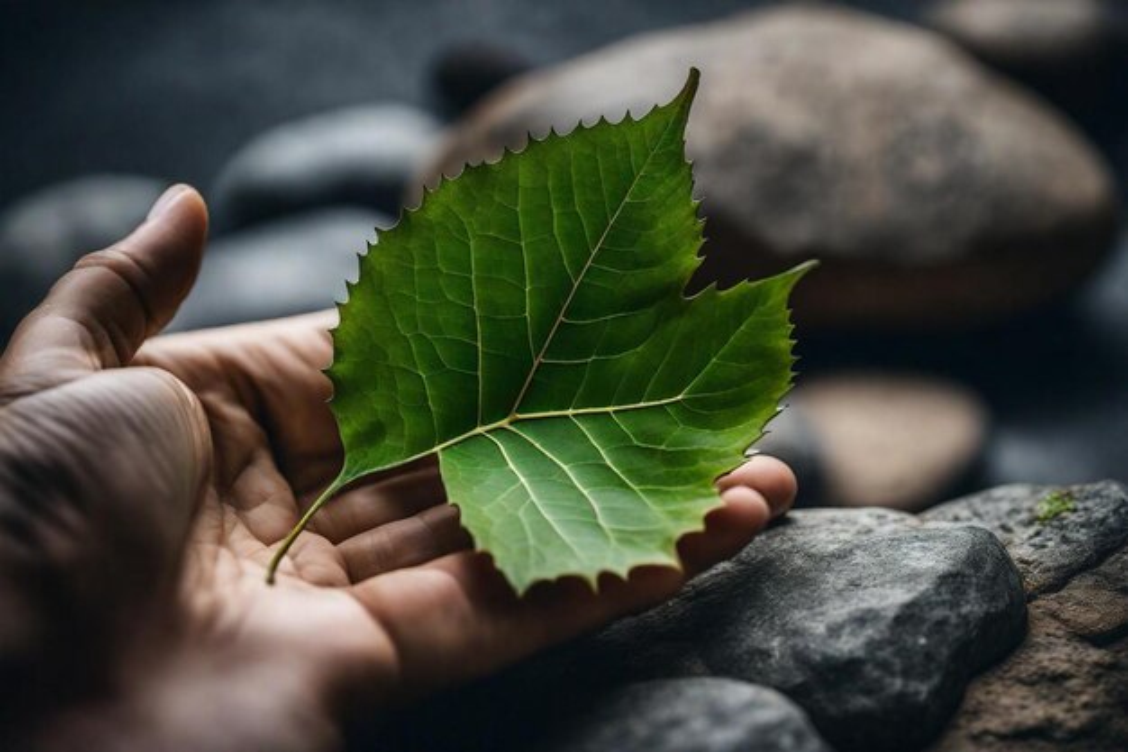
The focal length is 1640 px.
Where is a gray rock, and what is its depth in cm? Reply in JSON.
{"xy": [325, 165], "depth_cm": 81.7}
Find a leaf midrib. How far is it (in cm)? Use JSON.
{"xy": [582, 271], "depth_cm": 38.7}
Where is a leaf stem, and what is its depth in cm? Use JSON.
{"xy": [303, 525], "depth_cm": 38.0}
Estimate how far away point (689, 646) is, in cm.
38.7
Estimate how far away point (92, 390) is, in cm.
37.0
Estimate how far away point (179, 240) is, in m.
0.421
